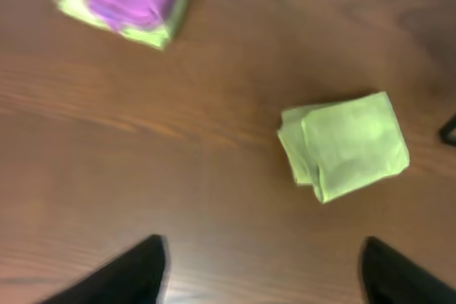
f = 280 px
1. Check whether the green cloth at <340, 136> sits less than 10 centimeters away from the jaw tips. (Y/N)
N
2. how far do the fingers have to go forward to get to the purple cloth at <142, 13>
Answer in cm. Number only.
29
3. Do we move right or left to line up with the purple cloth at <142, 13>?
left
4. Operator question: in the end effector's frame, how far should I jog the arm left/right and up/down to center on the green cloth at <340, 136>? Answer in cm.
right 10, down 6
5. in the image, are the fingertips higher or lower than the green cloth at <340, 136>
lower
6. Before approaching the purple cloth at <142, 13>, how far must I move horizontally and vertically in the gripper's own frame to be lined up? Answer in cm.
left 14, up 8
